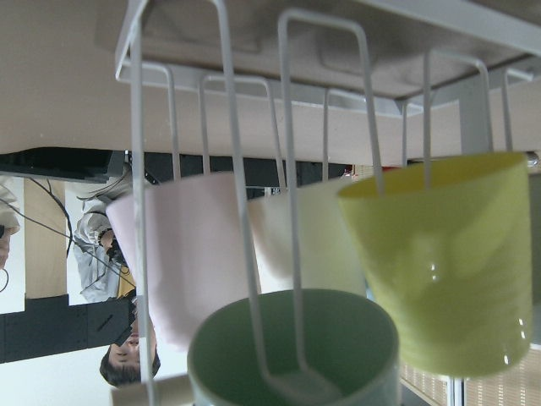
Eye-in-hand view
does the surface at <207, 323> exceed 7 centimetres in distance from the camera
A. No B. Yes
B.
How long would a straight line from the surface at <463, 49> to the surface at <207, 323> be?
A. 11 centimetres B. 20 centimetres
B.
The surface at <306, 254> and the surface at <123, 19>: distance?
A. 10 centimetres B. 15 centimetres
B.
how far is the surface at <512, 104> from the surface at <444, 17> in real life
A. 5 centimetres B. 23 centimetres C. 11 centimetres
B.
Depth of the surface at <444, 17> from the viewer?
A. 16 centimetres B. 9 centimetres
A.
